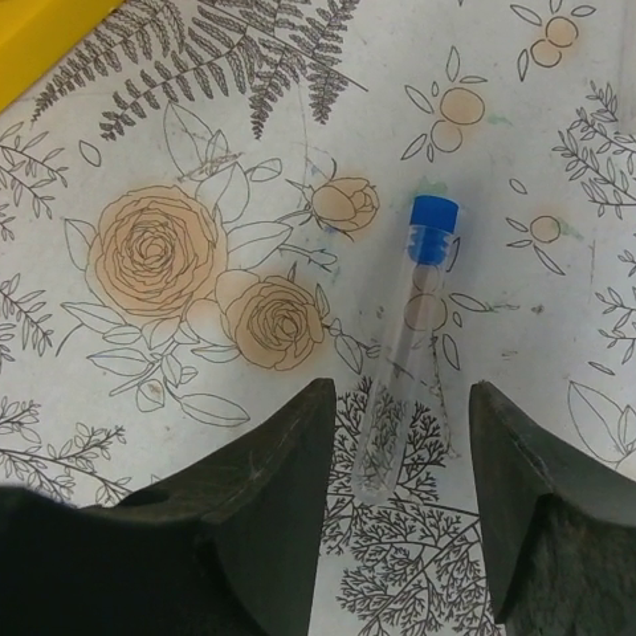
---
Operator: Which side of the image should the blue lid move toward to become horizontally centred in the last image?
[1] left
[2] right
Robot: 1
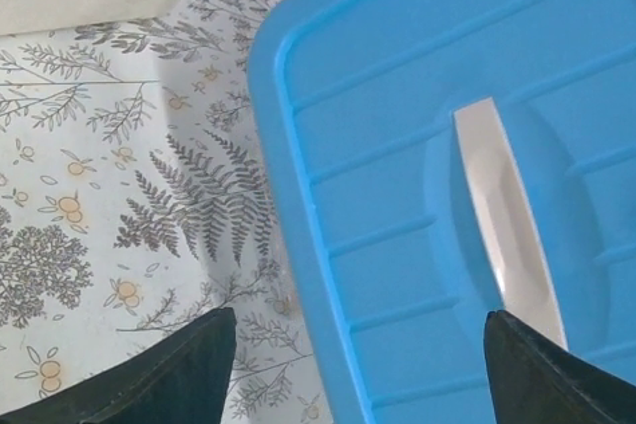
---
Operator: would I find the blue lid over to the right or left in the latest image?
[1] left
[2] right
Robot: 2
